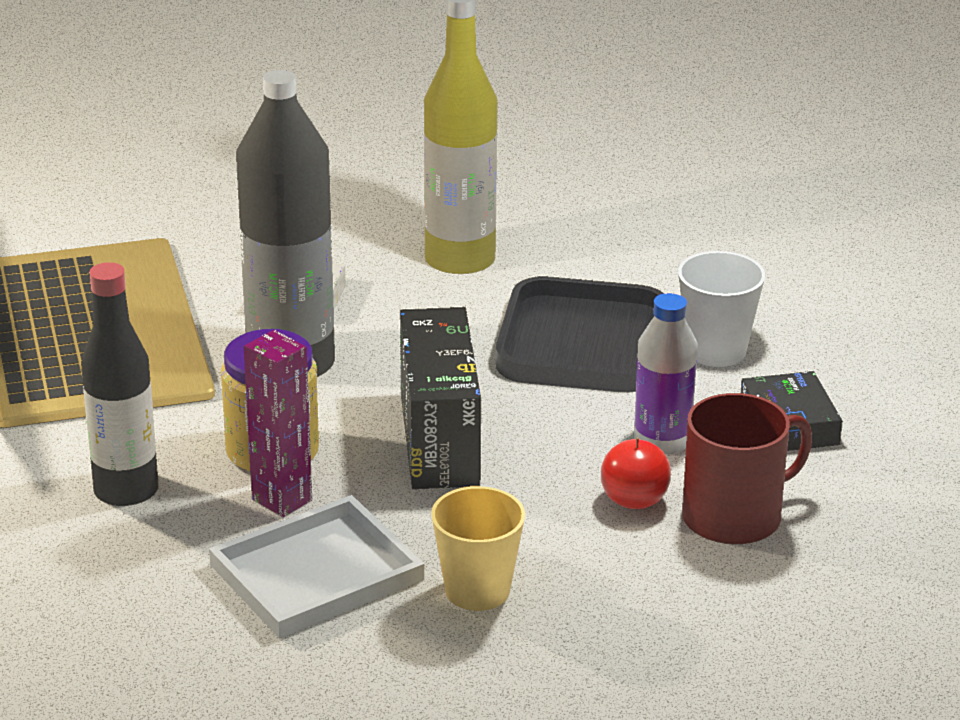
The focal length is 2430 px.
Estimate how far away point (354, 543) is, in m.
2.163
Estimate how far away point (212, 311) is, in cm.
250.0
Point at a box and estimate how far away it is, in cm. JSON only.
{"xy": [440, 398], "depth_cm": 218.9}
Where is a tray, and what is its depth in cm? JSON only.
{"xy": [574, 333], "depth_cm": 246.3}
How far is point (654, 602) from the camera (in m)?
2.100
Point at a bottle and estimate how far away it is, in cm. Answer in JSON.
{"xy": [286, 221], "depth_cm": 229.0}
